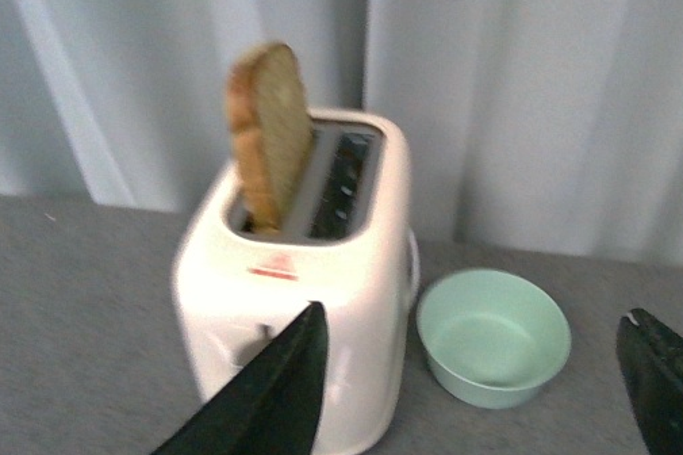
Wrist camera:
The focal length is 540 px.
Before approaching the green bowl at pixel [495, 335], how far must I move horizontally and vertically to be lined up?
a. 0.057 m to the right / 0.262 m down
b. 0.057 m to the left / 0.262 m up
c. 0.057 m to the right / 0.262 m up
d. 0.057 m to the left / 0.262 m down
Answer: a. 0.057 m to the right / 0.262 m down
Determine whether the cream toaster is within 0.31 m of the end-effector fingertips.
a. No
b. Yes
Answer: b. Yes
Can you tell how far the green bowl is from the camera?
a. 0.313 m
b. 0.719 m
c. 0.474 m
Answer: c. 0.474 m
